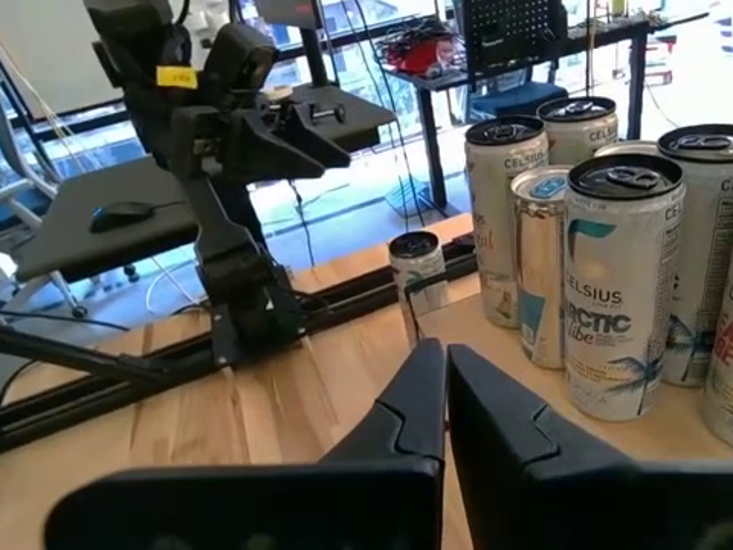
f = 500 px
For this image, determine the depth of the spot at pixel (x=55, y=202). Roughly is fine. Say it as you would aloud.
one hundred twenty-nine centimetres
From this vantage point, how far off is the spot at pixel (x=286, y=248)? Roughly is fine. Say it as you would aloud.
two hundred seventy-seven centimetres
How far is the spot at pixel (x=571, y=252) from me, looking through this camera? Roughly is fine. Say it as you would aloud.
twenty-five centimetres
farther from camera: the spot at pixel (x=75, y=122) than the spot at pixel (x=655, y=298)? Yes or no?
yes
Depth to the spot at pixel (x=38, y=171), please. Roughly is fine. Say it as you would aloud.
two hundred seventy-three centimetres
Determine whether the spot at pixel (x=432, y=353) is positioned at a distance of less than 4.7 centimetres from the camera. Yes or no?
no
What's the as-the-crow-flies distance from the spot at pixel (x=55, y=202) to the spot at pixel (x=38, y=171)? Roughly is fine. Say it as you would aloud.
one hundred seventy-six centimetres
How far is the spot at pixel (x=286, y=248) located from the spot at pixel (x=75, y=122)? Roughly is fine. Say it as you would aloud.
one hundred thirty-nine centimetres
